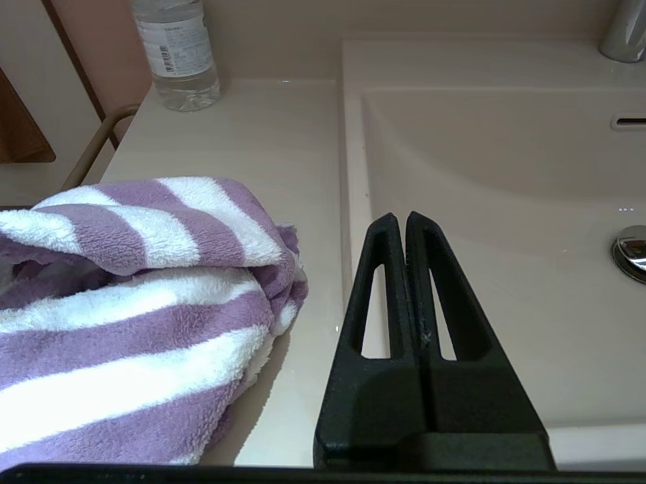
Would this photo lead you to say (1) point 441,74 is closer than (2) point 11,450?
No

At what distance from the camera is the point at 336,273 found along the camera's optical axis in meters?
0.331

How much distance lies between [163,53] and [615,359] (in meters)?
0.487

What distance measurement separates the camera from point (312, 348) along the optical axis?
28.7 cm

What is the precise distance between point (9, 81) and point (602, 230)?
67.9 centimetres

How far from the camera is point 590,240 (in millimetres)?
431

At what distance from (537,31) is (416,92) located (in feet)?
0.643

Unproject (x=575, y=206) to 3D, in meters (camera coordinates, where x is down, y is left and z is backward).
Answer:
(-0.040, -0.280, -0.463)

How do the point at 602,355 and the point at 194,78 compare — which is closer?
the point at 602,355

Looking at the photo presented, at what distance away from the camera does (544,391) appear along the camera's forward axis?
31.0cm

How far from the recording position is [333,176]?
410 millimetres

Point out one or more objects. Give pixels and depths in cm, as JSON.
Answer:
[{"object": "sink", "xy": [537, 175], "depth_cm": 45.5}, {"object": "towel", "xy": [99, 316], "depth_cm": 22.2}, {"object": "bench", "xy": [254, 148], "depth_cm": 43.9}]

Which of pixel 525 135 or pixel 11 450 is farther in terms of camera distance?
pixel 525 135

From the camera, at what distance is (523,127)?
1.406 ft

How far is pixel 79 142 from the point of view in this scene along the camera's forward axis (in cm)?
59.7

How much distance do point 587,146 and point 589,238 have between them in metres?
0.097

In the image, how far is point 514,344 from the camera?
34.0cm

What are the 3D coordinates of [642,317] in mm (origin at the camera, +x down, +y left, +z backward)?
(68, -287, -366)
